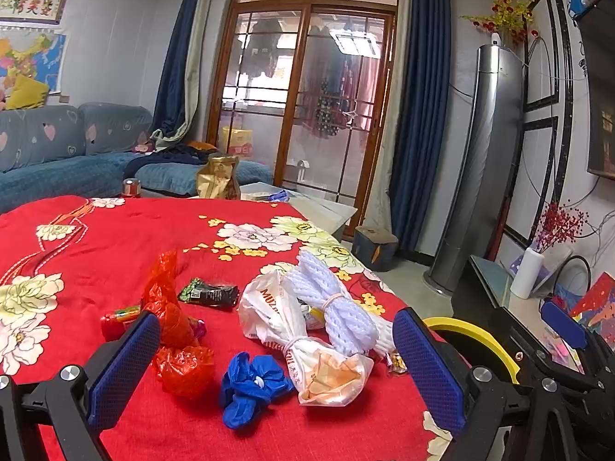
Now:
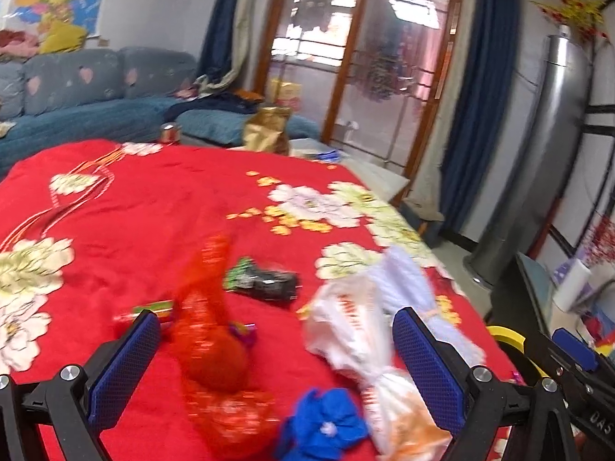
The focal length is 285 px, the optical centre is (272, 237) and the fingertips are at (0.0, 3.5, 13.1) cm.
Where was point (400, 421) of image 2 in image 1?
[312, 371]
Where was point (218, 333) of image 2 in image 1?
[169, 306]
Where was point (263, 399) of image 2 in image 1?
[203, 349]
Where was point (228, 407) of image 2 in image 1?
[179, 357]
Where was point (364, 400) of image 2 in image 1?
[287, 362]
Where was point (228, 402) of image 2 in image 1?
[179, 353]
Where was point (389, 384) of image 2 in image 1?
[301, 346]
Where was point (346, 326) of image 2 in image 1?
[265, 309]
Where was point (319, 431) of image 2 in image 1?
[250, 381]
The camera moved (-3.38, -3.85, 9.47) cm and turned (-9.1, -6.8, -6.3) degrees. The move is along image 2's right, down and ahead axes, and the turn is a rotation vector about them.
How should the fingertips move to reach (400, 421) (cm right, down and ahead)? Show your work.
Same point in image 1: (312, 371)
Lens distortion: too large to triangulate
Estimated depth ≈ 14.7 cm
Right of the camera ≈ 8.6 cm
Down from the camera ≈ 12.3 cm
From the fingertips = (right, down, depth) - fingertips = (8.6, 12.3, 14.7) - (0.0, 3.5, 13.1) = (8.6, 8.8, 1.6) cm
Is that point where the fingertips would close? no
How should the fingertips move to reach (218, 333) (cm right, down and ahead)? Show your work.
Same point in image 1: (169, 306)
Lens distortion: small
Corrected for the turn = (169, 306) rotated by (9.1, 6.8, 6.3) degrees = (204, 249)
Disparity in y = 249 - 333 = -84 px
Pixels from centre = 249 - 237 = 12 px
Depth = (focal length × move down - pixels from centre × move ahead) / disparity = (285 × (-3.85) - 12 × 9.47) / (-84) = (-1097.25 - 113.64) / (-84) = -1210.89 / (-84) = 14.4 cm
Right of the camera ≈ -2.9 cm
Down from the camera ≈ 5.1 cm
From the fingertips = (right, down, depth) - fingertips = (-2.9, 5.1, 14.4) - (0.0, 3.5, 13.1) = (-2.9, 1.6, 1.3) cm
Is that point where the fingertips would close? no
